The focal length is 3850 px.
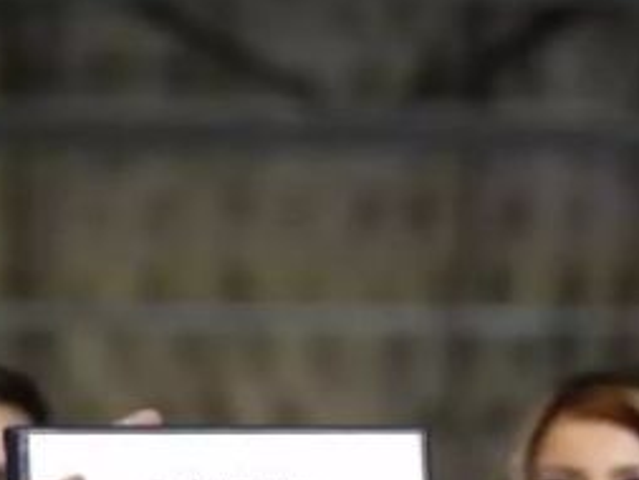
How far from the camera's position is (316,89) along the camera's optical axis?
693 cm

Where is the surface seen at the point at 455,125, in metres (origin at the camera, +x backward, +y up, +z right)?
(-6.83, 0.20, 0.24)

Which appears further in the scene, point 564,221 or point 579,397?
point 564,221

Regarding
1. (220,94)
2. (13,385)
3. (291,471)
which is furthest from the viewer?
(220,94)

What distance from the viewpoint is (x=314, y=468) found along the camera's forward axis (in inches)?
112

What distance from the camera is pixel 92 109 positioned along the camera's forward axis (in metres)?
6.92

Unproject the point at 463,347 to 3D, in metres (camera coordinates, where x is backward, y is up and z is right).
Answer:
(-7.10, -0.20, 0.27)

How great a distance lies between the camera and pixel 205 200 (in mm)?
7016

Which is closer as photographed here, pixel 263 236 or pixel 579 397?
pixel 579 397

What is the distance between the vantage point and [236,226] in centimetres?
706

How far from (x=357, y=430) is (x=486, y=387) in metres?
4.23

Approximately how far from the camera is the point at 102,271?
7088 mm

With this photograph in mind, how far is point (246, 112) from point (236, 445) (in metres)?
4.08

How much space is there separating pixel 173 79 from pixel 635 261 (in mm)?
907

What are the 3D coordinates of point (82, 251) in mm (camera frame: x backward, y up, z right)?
(-7080, -21, -437)

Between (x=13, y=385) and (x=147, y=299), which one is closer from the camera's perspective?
(x=13, y=385)

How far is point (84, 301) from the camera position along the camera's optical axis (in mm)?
7072

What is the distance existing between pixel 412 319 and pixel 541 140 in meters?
0.47

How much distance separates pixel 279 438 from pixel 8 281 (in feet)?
14.0

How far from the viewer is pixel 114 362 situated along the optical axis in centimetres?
710

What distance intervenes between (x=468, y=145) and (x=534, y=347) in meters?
0.45

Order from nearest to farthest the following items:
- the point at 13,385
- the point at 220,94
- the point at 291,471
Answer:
the point at 291,471
the point at 13,385
the point at 220,94

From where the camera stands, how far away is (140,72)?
6.94m
